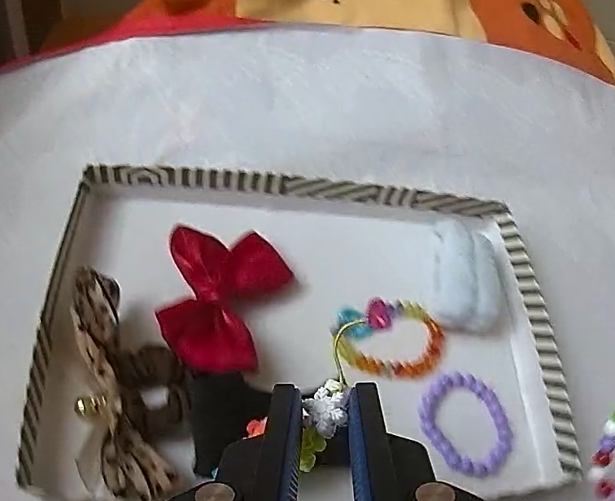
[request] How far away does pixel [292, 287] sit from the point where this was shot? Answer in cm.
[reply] approx. 34.2 cm
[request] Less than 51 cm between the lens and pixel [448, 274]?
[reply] yes
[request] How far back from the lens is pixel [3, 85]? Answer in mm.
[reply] approx. 391 mm
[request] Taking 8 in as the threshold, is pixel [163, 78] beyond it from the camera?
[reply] yes
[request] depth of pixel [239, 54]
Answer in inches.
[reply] approx. 16.3 in
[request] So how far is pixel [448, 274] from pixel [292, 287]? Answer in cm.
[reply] approx. 10.7 cm
